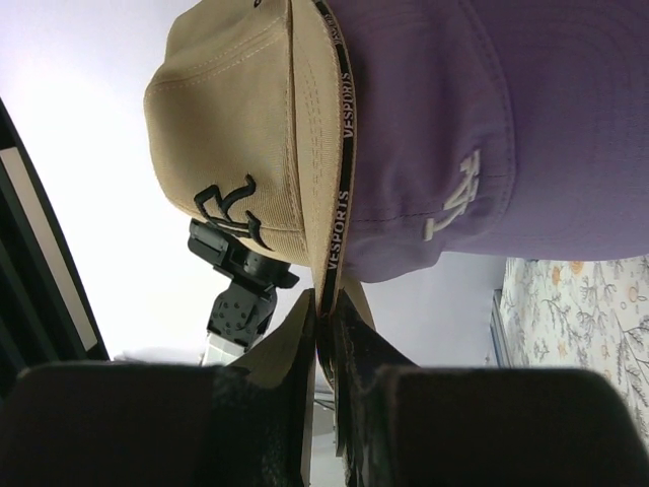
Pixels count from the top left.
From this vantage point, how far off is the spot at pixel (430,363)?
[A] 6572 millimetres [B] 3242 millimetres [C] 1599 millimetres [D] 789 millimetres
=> D
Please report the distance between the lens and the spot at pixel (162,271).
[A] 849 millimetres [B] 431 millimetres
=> A
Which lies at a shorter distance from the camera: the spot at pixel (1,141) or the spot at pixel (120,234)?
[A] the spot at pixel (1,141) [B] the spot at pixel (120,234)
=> B
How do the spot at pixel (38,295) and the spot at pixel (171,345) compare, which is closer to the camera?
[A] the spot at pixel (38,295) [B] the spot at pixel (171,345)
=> B
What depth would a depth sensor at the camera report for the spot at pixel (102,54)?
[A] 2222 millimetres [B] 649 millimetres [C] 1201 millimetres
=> B
